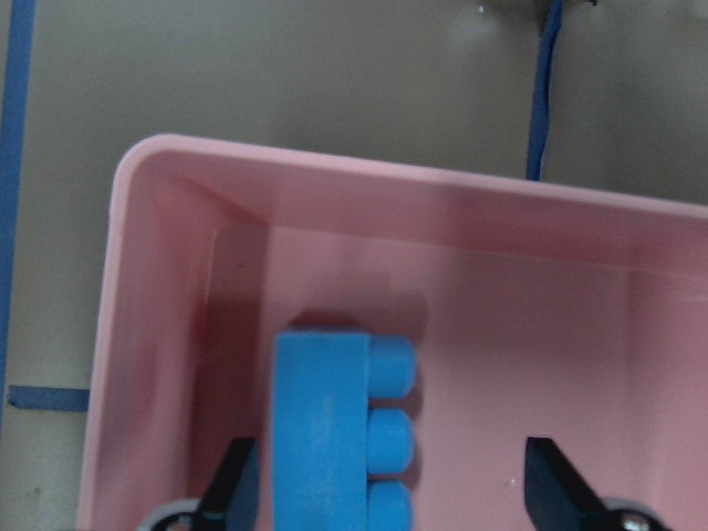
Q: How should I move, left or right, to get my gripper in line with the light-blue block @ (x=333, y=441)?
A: Left
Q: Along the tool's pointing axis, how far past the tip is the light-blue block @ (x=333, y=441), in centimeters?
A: 4.6 cm
